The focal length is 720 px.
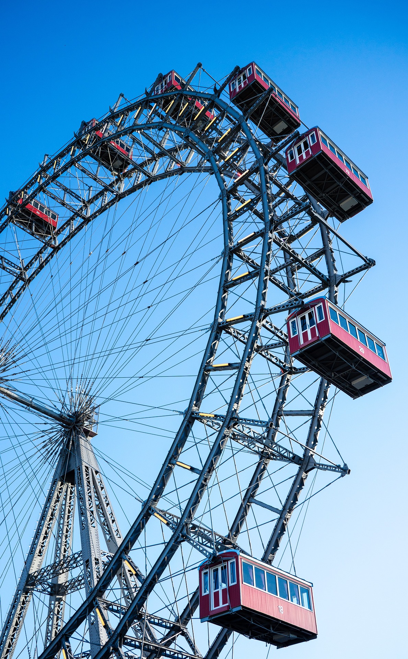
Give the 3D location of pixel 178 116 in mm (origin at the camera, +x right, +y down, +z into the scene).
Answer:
(-1123, -9527, 32469)

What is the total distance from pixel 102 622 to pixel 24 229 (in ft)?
87.5

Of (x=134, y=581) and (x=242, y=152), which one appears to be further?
(x=242, y=152)

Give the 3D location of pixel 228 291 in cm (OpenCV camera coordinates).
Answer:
(87, -137, 2612)

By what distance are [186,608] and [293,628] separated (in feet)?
13.1

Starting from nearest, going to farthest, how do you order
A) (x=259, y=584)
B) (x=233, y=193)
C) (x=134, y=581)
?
(x=259, y=584)
(x=134, y=581)
(x=233, y=193)

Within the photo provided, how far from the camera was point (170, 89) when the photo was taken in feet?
111

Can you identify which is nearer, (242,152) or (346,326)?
(346,326)

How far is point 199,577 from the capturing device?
823 inches

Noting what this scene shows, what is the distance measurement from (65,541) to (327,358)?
40.9 ft

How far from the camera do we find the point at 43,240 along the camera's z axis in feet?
142

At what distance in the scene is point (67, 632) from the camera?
23.6 m

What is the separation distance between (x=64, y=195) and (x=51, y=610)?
23.1 m

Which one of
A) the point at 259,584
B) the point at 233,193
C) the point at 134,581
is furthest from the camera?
the point at 233,193

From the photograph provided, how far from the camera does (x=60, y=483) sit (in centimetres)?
2877

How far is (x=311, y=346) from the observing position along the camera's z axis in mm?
23281

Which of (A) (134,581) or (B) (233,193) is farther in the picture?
(B) (233,193)

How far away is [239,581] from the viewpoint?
19.8m

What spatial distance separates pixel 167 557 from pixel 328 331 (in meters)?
8.44

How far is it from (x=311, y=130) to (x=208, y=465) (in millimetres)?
14120

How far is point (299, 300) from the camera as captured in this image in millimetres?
25219

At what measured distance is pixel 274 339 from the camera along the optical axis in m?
26.8

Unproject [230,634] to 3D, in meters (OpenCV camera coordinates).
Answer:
(0.85, 9.68, 23.03)
